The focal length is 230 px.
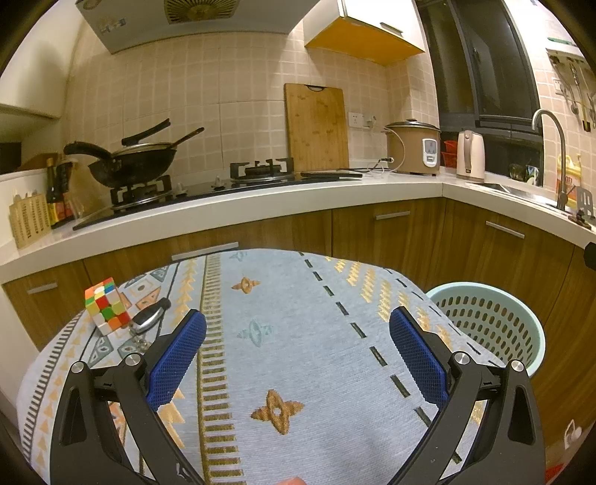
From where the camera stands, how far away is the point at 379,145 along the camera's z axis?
1166 millimetres

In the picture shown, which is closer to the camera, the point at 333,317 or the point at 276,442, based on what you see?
the point at 276,442

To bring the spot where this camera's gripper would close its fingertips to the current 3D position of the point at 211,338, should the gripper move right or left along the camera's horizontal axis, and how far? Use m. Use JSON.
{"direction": "left", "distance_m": 0.097}

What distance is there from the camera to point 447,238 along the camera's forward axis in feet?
2.25

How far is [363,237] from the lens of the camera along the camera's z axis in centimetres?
59.5

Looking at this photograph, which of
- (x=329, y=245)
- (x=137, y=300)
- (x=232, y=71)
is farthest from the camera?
(x=232, y=71)

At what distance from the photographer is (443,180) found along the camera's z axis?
71.8 centimetres

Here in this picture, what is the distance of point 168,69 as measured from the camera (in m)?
0.65

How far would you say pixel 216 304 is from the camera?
290 mm

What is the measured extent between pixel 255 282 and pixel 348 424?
0.24 meters

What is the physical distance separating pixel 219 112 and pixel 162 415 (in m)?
1.03

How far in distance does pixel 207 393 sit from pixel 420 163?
1.01 metres

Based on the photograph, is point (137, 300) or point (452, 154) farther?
point (452, 154)

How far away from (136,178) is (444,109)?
5.341 ft

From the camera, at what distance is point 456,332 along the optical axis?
21.8cm

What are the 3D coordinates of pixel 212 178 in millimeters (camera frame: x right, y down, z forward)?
(-370, -296, 917)

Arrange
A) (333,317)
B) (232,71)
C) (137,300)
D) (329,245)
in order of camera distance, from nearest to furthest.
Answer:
(333,317) → (137,300) → (329,245) → (232,71)

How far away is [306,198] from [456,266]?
595 millimetres

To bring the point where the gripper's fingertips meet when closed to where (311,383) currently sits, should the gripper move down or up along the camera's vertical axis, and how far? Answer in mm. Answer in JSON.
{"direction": "down", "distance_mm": 84}

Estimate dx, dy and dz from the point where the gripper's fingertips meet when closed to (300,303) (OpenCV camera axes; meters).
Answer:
(0.003, 0.036, 0.152)

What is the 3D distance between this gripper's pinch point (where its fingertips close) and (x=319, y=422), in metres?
0.10

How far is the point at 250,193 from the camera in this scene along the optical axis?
467 millimetres

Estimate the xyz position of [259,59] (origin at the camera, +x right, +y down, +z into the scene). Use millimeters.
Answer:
(-178, -870, 790)

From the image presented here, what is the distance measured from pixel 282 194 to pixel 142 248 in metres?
0.31

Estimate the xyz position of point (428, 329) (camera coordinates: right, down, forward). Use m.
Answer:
(0.145, 0.091, 0.213)

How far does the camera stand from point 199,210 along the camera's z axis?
0.40 m
